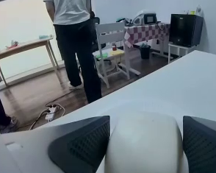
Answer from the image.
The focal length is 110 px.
Who is nearer to the camera, the spot at 108,61 or the spot at 118,52?
=> The nearer one is the spot at 118,52.
Who is nearer to the camera, the spot at 100,37 or the spot at 162,60?
=> The nearer one is the spot at 100,37.
Q: distance between the spot at 155,31 and the spot at 166,26?
=> Just about 0.3m.
I want to know how far the spot at 166,26 is from the camera.
=> It's roughly 1.5m from the lens.
how far away is the spot at 72,99 from the camera in this shot
=> 1.6m, roughly.
Camera distance of the spot at 155,31?
=> Close to 1.4m.
So how far is the spot at 108,61 from the spot at 162,60?
=> roughly 1.2m
